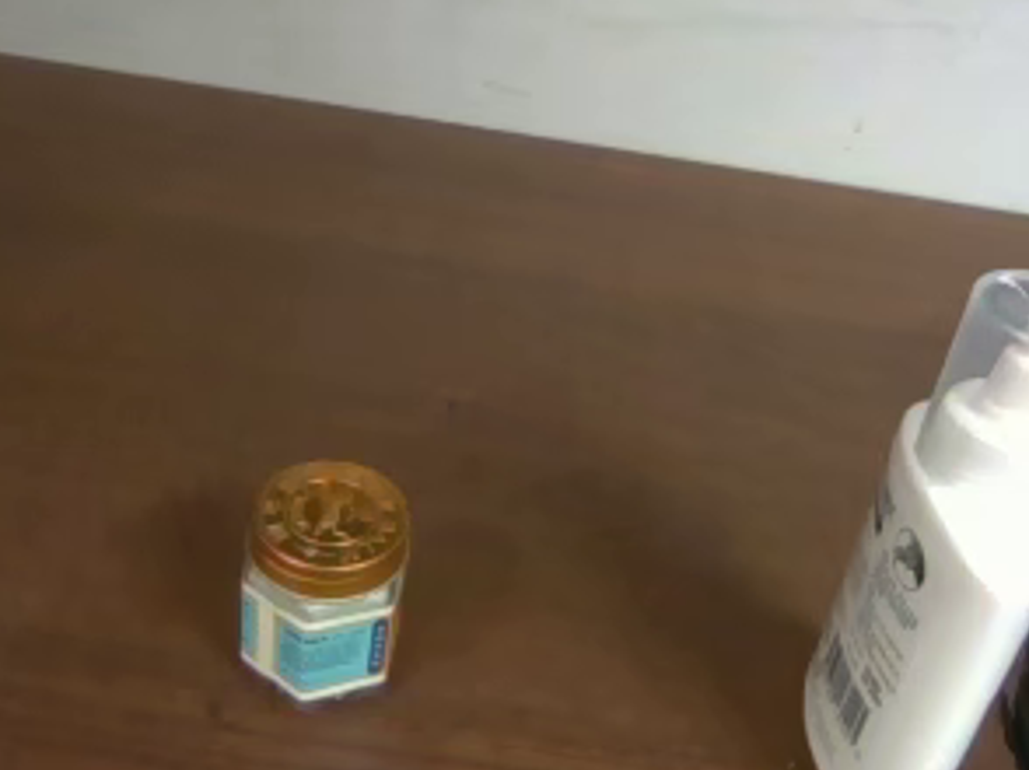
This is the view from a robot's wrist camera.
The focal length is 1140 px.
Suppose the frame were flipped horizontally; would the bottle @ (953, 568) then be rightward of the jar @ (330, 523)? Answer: No
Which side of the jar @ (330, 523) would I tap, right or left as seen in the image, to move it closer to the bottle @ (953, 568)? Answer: Left
